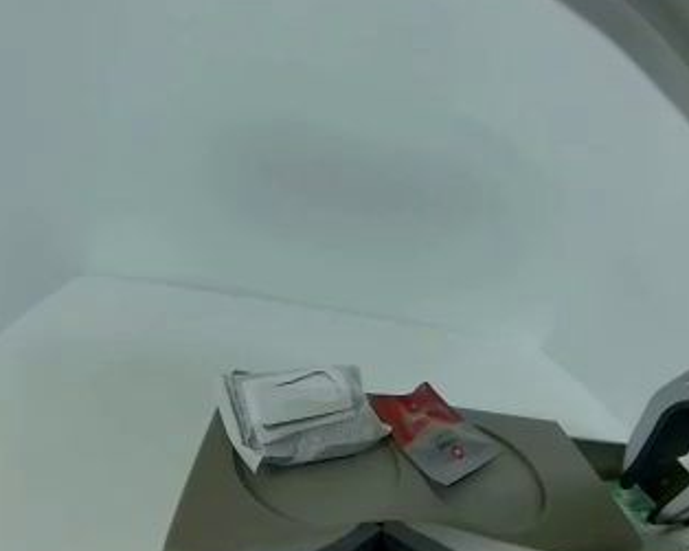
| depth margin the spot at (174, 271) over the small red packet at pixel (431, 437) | 28.8 centimeters |
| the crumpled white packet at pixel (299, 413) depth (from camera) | 13.9 centimeters |
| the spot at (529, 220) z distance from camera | 49.8 centimeters |
